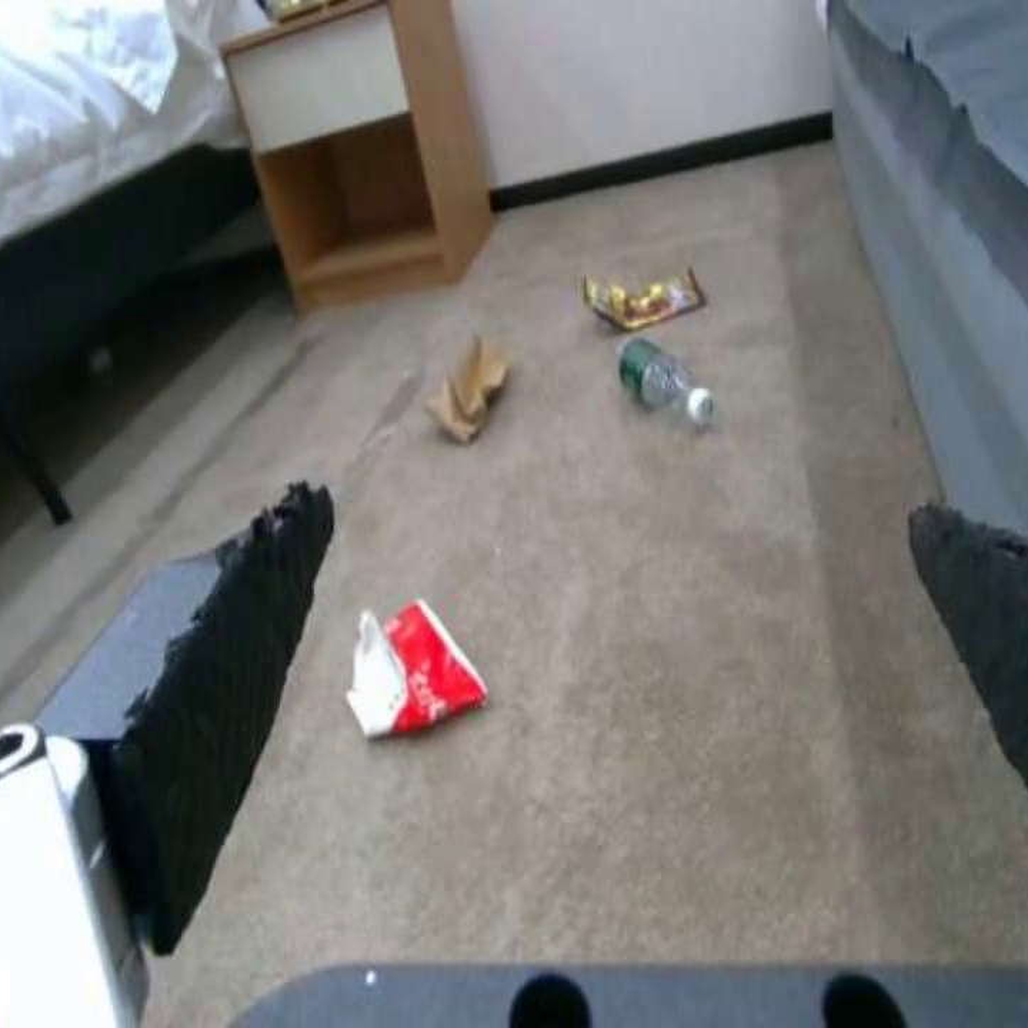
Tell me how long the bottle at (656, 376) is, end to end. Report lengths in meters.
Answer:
0.154 m
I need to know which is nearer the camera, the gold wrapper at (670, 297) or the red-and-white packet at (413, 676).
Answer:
the red-and-white packet
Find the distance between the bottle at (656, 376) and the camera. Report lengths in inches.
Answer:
36.0 in
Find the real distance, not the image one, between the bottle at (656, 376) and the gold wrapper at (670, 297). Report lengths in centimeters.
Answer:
28.6 cm
